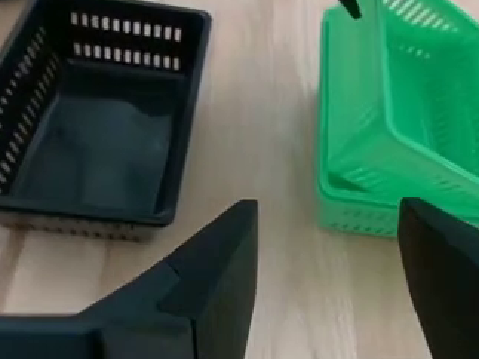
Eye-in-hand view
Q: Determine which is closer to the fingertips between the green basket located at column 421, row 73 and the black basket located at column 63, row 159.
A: That would be the black basket.
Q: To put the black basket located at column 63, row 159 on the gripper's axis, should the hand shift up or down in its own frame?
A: It's down.
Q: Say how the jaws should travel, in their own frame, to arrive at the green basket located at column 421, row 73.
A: Shift 93 mm right, 29 mm down and 260 mm forward.
